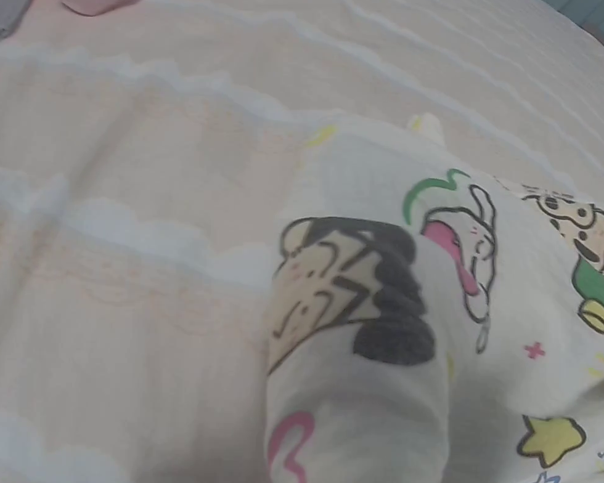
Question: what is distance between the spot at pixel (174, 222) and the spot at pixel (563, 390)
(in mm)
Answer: 184 mm.

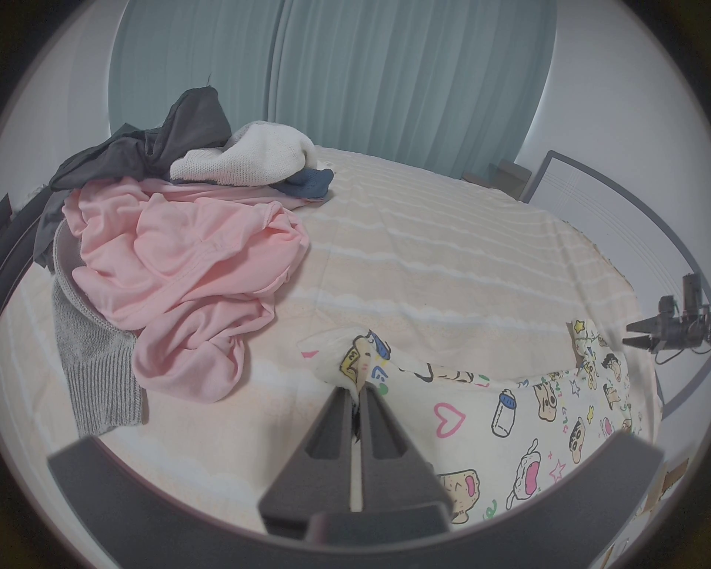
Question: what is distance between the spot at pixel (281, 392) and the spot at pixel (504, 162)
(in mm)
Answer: 1853 mm.

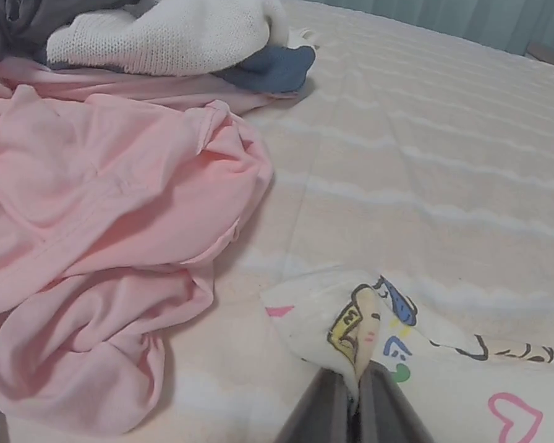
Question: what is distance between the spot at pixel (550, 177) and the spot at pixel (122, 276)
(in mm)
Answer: 395 mm.

